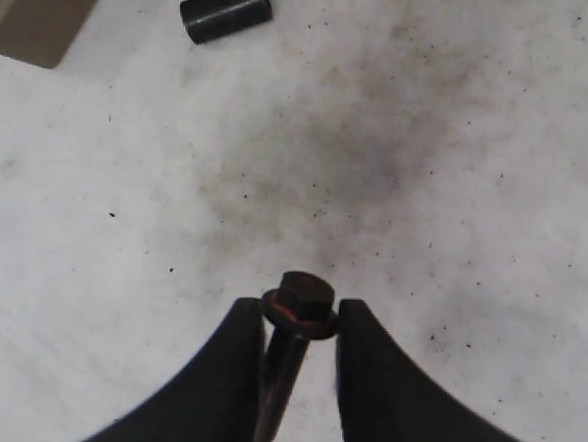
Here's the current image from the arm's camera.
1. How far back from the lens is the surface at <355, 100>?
Close to 19.3 centimeters.
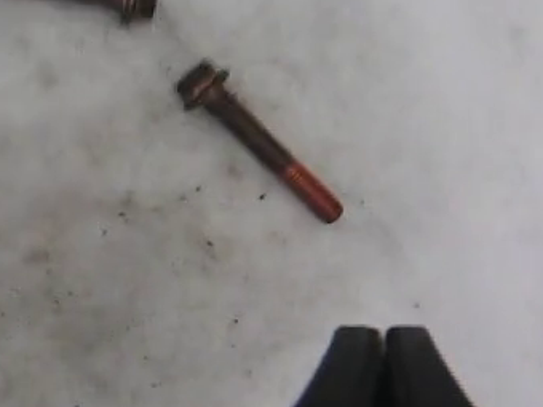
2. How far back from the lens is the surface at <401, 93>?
Close to 30.0 centimeters.
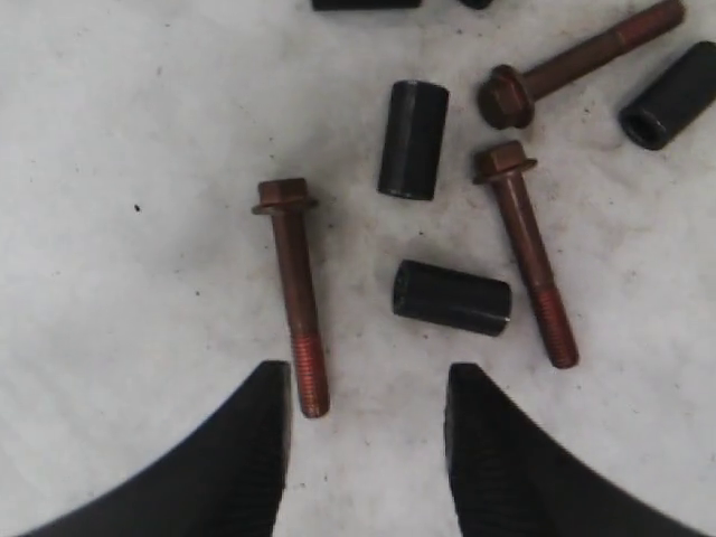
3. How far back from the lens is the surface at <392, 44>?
Close to 18.2 centimeters.
